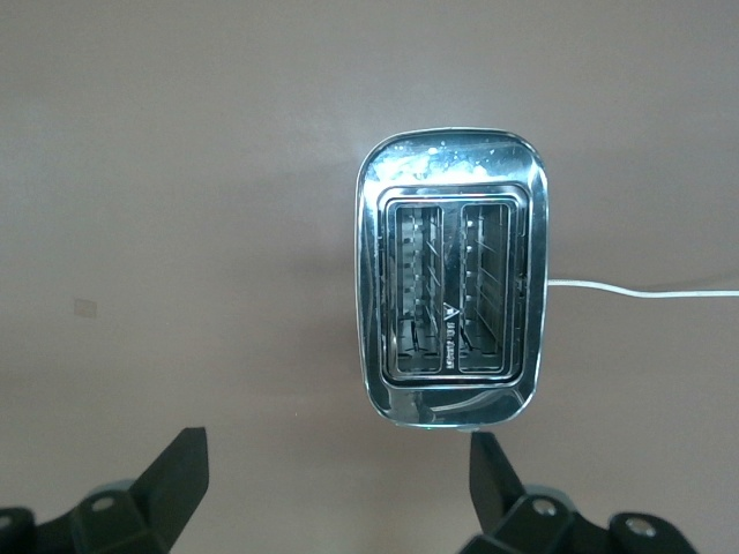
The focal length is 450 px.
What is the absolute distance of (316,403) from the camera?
0.584m

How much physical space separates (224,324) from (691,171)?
23.16 inches

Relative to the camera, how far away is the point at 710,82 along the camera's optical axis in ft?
1.618

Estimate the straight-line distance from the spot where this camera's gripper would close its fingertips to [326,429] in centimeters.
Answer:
45.3

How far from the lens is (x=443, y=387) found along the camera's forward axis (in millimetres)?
379

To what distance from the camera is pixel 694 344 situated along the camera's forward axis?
55.0 centimetres

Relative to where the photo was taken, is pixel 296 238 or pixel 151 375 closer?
pixel 296 238

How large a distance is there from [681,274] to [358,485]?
0.491 m

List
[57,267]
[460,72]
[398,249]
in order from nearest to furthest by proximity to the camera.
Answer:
[398,249] < [460,72] < [57,267]

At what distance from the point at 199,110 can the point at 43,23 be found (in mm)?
199

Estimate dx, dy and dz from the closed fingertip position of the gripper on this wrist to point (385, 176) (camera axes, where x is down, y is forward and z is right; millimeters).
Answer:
(-140, 186, 21)

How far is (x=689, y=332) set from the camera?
0.547 m

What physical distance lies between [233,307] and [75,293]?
20.4 centimetres

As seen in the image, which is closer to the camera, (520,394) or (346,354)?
(520,394)

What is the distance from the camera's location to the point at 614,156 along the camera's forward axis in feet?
1.679

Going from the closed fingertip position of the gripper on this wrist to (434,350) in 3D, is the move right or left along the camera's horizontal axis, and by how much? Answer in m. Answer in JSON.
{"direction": "right", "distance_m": 0.065}

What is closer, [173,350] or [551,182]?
[551,182]

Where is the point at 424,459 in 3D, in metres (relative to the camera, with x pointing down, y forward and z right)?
(0.242, 0.595, 0.069)

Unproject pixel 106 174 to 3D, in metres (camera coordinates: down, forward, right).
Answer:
(-0.126, 0.537, -0.322)

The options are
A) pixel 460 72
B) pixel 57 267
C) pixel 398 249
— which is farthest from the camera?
pixel 57 267

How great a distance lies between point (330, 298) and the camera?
557mm

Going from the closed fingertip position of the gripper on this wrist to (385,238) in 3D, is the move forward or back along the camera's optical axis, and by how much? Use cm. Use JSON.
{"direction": "forward", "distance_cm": 19.6}

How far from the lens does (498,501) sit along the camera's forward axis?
0.385ft

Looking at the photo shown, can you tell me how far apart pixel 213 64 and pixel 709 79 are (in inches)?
21.99

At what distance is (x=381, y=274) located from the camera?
0.365 meters

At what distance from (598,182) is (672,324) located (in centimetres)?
20.2

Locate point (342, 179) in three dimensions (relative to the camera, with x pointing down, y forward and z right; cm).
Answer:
(-11.7, 52.9, -3.6)
